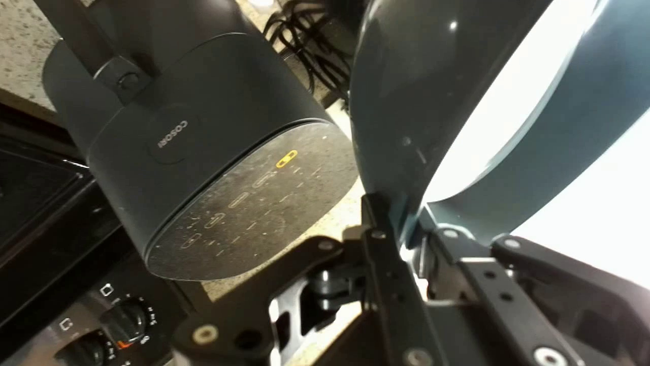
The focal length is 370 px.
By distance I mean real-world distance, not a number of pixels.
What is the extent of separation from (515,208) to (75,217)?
61.5 centimetres

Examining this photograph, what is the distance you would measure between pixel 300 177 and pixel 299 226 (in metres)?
0.128

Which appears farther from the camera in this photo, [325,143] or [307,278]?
[325,143]

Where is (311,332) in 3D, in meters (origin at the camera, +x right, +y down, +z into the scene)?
(-0.005, 0.046, 0.115)

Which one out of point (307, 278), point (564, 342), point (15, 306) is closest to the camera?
point (564, 342)

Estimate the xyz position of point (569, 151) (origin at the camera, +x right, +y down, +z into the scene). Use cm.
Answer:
(15.2, -2.0, 23.5)

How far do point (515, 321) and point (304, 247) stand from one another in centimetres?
6.2

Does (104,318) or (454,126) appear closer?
(454,126)

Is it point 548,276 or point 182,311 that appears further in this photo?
point 182,311

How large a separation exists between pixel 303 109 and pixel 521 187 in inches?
8.26

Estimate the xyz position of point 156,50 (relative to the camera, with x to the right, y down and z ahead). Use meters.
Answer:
(-0.174, -0.135, 0.380)

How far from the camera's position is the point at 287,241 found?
0.550m

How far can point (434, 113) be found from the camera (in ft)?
0.384

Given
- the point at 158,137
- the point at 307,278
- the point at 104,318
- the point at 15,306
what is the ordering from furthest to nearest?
the point at 15,306, the point at 104,318, the point at 158,137, the point at 307,278

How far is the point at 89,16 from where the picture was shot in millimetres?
340

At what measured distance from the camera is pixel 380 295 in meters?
0.090

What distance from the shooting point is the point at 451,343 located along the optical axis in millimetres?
83

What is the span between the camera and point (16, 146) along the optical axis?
45.8 centimetres

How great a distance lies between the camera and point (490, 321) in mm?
84

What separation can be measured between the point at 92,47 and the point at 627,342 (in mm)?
404

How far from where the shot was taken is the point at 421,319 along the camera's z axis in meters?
0.080

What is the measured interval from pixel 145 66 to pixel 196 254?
0.207m

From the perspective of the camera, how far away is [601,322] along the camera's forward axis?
98 mm
